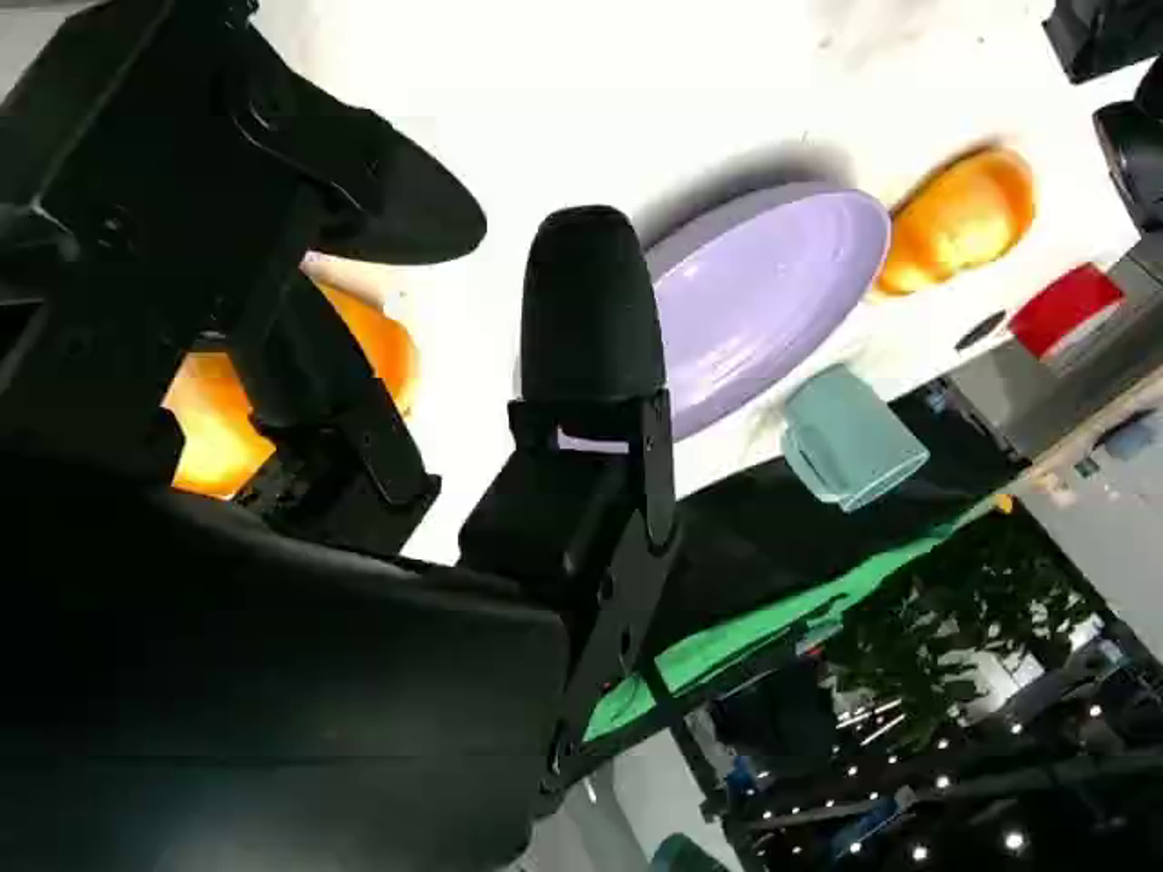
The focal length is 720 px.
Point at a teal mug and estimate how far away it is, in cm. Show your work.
Location: (849, 449)
Edge pixels: (801, 481), (886, 404)
Apparent span = sqrt((886 - 801)^2 + (481 - 404)^2) = 115 px
Physical span ≈ 8.7 cm
Depth = focal length * physical span / apparent span = 720 * 8.7 / 115 = 54.5 cm
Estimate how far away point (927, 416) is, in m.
1.17
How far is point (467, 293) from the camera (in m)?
0.27
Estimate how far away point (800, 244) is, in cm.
34.6
